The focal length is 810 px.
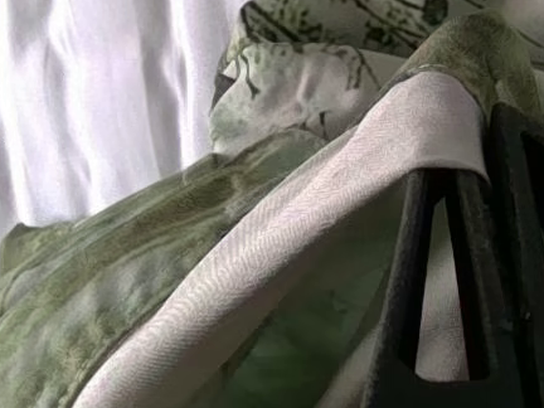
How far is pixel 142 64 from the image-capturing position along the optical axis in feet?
1.12

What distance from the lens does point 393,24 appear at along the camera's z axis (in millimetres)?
195

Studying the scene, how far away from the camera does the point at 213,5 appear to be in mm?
302

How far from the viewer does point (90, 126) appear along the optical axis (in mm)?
385

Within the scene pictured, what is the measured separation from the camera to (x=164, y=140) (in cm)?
35.3

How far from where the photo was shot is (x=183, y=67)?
0.33 metres

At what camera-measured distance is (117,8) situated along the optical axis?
0.34 meters

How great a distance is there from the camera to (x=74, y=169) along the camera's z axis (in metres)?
0.41

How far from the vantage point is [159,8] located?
1.053 feet
